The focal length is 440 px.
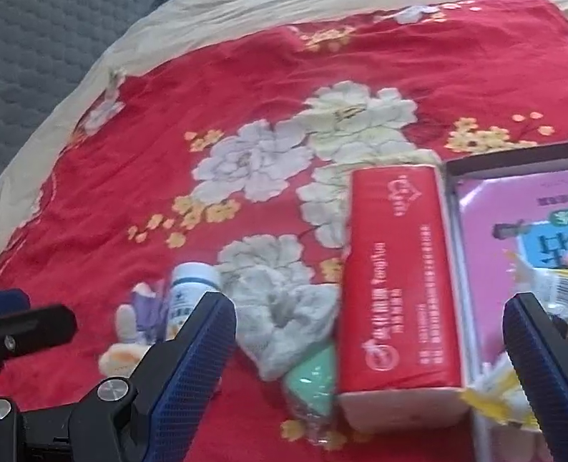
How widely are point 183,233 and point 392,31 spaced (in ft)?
1.443

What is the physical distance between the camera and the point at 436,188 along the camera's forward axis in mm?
308

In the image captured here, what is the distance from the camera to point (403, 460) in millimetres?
261

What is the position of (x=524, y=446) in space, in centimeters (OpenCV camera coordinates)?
(13.9, 13.9, 22.1)

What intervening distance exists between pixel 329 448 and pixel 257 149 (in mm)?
376

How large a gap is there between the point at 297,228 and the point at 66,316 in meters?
0.274

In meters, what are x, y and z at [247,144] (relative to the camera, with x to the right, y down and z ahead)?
(-0.049, -0.111, 0.569)

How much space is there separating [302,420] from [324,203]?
21.7 centimetres

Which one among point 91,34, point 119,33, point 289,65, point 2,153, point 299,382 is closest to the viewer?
point 299,382

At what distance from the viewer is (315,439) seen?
0.952 ft

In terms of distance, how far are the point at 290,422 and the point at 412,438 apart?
8.9 cm

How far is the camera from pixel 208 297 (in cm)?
12.1

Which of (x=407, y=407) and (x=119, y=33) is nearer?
(x=407, y=407)

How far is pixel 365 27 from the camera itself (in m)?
0.671

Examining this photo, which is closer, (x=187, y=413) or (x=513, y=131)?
(x=187, y=413)

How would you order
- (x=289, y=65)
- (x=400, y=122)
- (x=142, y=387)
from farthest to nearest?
(x=289, y=65) → (x=400, y=122) → (x=142, y=387)

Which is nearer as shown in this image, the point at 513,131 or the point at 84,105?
the point at 513,131

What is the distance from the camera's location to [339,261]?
1.281 ft

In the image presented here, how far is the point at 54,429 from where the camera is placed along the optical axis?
0.257 ft

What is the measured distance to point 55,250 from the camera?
21.43 inches

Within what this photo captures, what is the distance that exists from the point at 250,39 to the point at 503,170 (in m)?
0.520

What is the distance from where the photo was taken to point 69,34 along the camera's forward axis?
3.268 feet

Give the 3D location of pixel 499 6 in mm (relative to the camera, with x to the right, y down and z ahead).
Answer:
(348, -373, 602)
